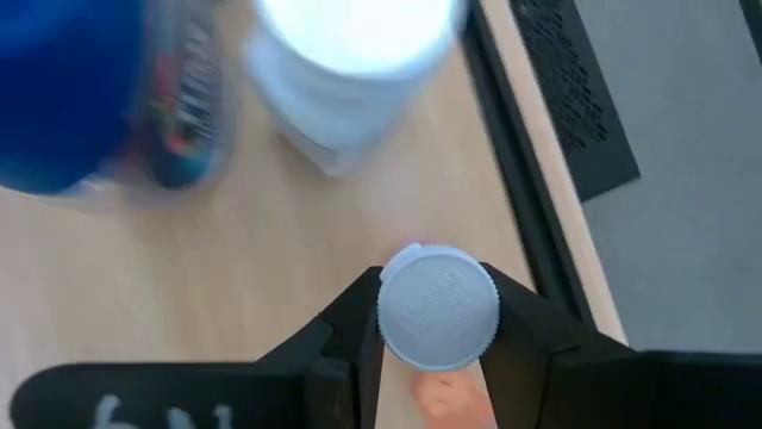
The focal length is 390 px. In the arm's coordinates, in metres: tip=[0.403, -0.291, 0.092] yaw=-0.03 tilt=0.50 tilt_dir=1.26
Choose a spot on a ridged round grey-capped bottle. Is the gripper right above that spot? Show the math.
Ridged round grey-capped bottle: at (437, 309)
Going straight down, the gripper lands at: (421, 281)
Offset right in the picture ≈ -0.004 m
Offset up in the picture ≈ -0.004 m
Picture right, in the arm's axes = (cos(yaw), sin(yaw)) = (cos(-0.03), sin(-0.03)) = (1.000, -0.030)
Picture up, in the arm's axes = (-sin(yaw), cos(yaw)) = (0.030, 1.000)
Move = offset right × picture right + offset up × picture up = -0.004 × (1.000, -0.030) + (-0.004) × (0.030, 1.000) = (-0.004, -0.004) m
Target = tip + move = (0.403, -0.291) + (-0.004, -0.004) = (0.399, -0.295) m
Length of the move = √((-0.004)² + (-0.004)²) = 0.006 m
Lined up (within 0.02 m)? 0.006 < 0.02, so yes
